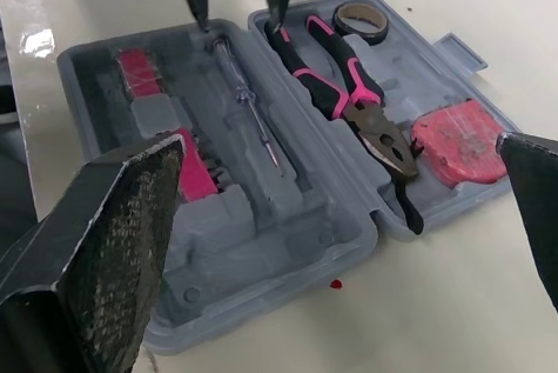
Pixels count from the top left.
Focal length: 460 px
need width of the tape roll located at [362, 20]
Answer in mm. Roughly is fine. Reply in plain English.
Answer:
A grasp on the tape roll located at [362, 20] requires a jaw opening of about 42mm.
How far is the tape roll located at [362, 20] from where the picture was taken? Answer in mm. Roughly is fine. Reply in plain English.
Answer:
Looking through the camera, the tape roll located at [362, 20] is about 359mm away.
